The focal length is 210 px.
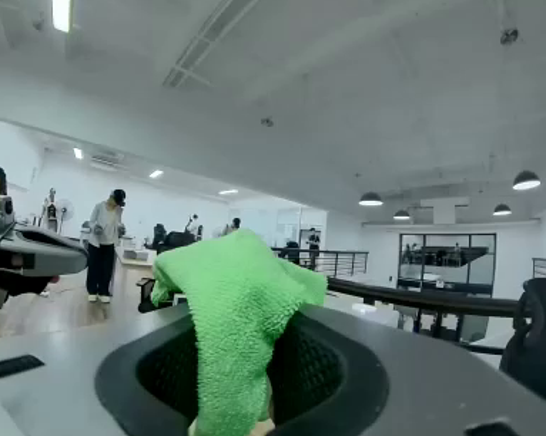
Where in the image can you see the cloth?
(230, 321)

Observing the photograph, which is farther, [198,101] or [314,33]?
[198,101]

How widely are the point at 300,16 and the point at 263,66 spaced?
0.966 metres

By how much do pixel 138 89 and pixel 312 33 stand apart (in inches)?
105.82

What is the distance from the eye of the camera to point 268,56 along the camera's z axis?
8.153 feet

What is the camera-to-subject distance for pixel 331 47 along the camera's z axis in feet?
7.285

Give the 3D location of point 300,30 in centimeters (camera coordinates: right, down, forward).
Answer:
(38.7, -222.6, 204.6)

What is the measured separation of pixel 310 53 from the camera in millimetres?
2362

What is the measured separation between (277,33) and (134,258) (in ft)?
10.899

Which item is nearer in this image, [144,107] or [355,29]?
[355,29]

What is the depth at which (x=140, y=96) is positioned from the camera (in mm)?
2667

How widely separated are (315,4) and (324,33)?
41.6 centimetres

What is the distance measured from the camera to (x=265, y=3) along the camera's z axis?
5.513 feet

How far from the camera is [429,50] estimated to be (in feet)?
6.414

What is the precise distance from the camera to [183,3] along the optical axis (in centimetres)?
157.2

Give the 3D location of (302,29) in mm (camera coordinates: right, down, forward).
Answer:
(420, -2224, 2021)

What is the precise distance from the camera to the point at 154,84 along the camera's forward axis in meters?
2.742
